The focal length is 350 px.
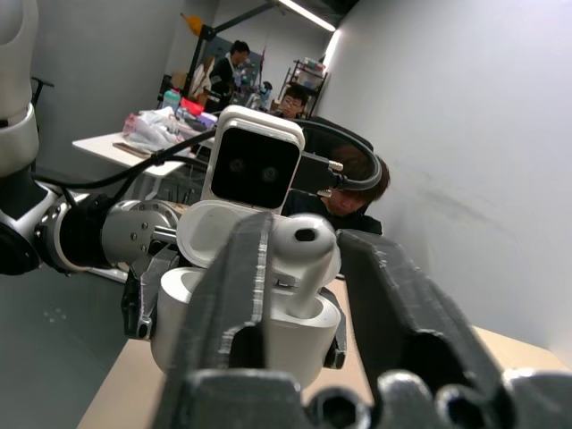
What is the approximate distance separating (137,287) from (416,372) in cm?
11.2

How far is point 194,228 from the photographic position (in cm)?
16.2

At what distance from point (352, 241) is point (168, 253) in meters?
0.120

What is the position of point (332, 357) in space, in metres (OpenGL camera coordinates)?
(0.020, -0.055, -0.136)

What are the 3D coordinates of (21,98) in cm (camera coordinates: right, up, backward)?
(-17.0, 7.5, -22.9)

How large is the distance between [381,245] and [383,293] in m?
0.015

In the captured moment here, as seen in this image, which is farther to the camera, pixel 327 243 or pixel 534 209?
pixel 534 209

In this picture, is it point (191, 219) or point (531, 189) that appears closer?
point (191, 219)

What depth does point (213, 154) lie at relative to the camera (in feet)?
0.590

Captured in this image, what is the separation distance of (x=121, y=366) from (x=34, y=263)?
0.112m

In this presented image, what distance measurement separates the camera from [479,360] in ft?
0.192

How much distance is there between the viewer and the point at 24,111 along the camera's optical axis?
0.236 meters

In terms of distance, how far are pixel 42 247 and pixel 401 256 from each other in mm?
300

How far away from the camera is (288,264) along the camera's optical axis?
0.103 metres

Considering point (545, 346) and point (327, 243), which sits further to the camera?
point (545, 346)

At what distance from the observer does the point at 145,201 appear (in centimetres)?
27.0

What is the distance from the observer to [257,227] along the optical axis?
0.285 feet

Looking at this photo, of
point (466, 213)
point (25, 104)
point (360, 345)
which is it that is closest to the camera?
point (360, 345)

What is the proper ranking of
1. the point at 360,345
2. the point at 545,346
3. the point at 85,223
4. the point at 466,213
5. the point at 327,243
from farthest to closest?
the point at 466,213 > the point at 545,346 > the point at 85,223 > the point at 327,243 > the point at 360,345

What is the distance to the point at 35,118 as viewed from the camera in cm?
25.5

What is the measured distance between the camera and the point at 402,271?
7.0 centimetres

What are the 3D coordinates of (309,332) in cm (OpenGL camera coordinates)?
(0.9, -3.9, -11.7)

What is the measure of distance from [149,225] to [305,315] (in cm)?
17.3
